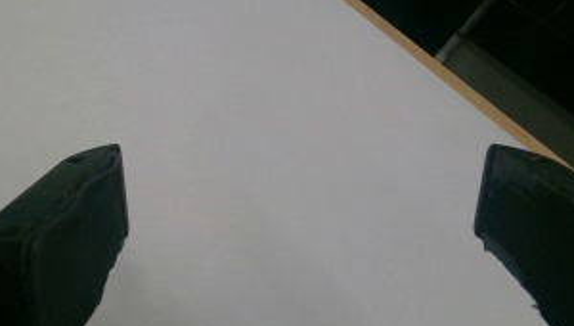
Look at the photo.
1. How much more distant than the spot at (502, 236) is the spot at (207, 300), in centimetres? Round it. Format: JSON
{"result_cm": 7}
